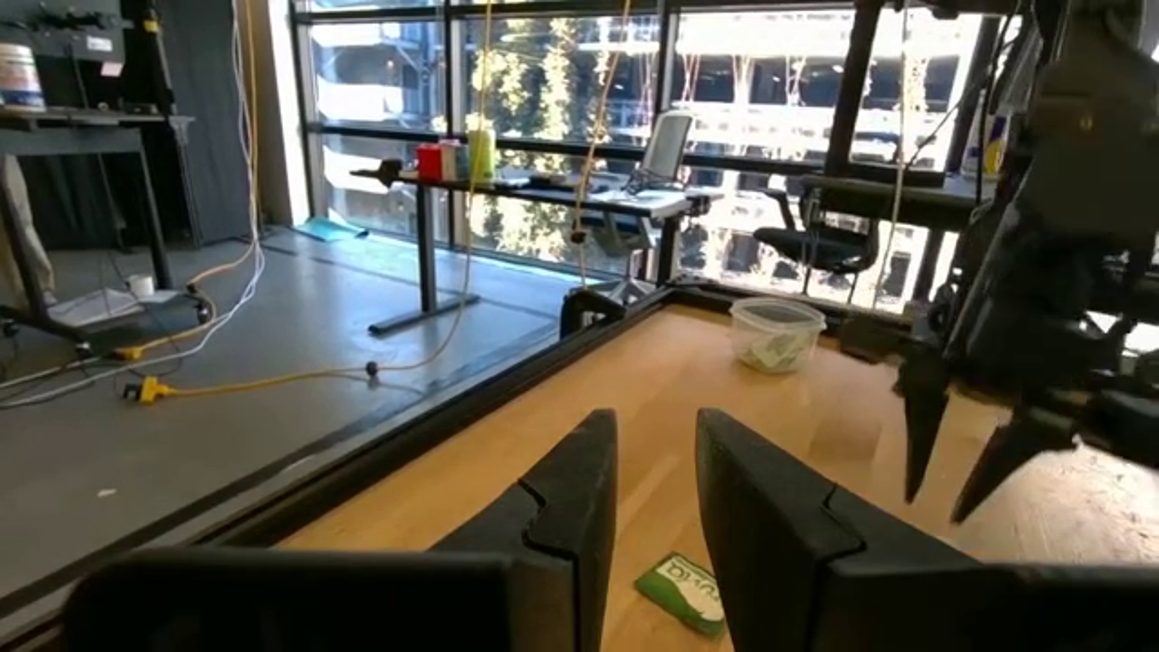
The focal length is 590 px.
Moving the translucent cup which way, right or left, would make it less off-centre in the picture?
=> Left.
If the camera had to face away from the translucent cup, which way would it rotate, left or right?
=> Left.
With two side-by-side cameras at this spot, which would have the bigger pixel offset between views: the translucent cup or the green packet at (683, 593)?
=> The green packet.
